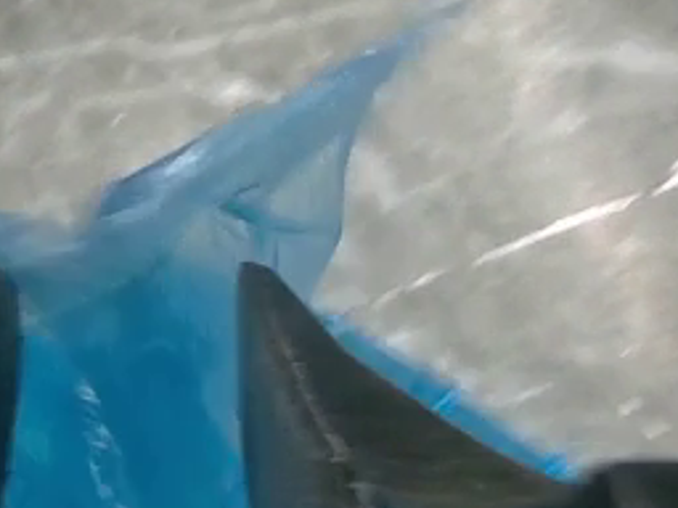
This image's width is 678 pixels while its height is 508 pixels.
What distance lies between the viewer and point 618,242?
407mm

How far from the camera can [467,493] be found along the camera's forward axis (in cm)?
7.7

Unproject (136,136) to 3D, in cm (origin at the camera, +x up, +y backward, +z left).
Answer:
(5.5, -47.4, 9.4)

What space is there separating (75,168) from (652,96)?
0.251 m

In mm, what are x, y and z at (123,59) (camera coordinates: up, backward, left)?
(93, -487, 104)

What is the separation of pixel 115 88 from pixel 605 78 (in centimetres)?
21.8

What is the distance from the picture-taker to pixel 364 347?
42.2 centimetres

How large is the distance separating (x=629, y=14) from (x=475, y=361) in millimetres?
149

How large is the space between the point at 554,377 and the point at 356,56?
0.156 m

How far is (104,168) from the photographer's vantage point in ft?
1.558

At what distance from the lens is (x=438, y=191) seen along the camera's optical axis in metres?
0.430

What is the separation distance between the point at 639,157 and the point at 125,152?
219 millimetres

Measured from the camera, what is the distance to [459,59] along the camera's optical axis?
17.35 inches

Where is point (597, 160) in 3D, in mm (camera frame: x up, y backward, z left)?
(37, -416, -96)

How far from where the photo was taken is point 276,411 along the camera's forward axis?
10.2 cm

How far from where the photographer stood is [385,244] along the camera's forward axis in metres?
0.430

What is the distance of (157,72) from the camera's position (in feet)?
1.574
